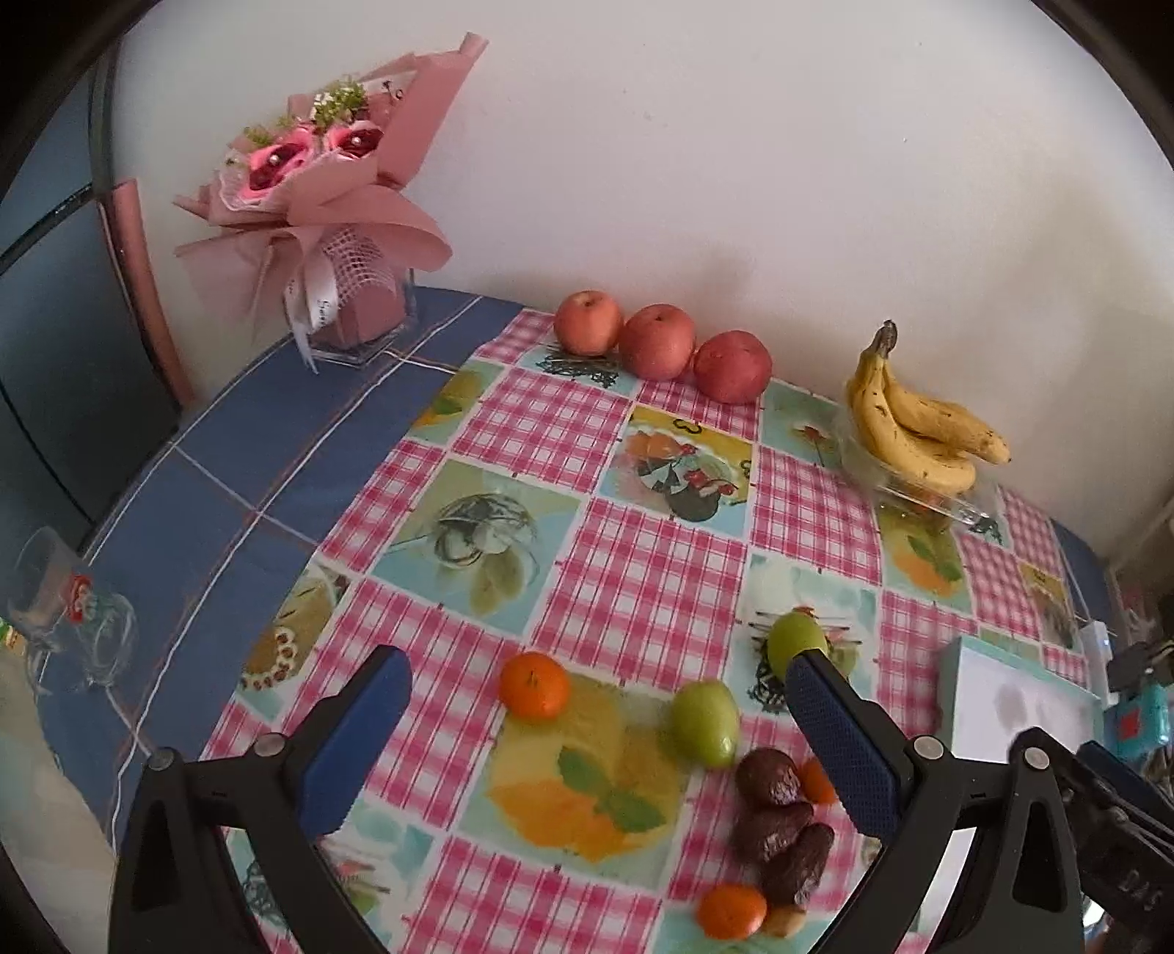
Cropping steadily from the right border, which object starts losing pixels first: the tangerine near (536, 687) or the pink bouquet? the tangerine
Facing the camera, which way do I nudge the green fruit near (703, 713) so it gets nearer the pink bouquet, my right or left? right
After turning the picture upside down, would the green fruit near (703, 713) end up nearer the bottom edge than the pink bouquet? no
